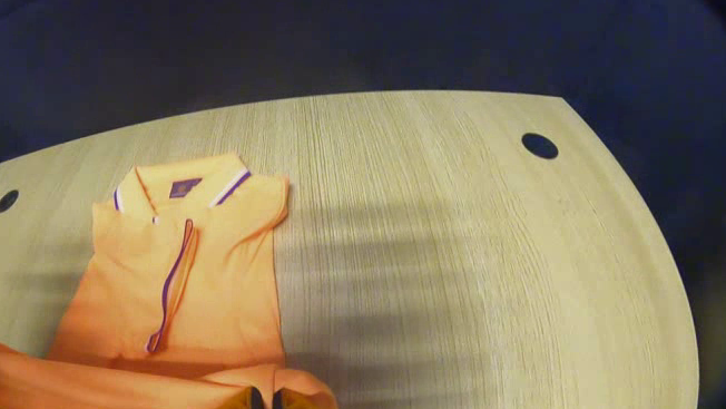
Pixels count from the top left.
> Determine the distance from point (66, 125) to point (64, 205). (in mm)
210 mm.
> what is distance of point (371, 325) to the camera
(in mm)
274 mm.
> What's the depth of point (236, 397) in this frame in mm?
117 mm.
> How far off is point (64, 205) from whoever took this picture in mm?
365 mm.
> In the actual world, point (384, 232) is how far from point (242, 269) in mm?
140 mm.
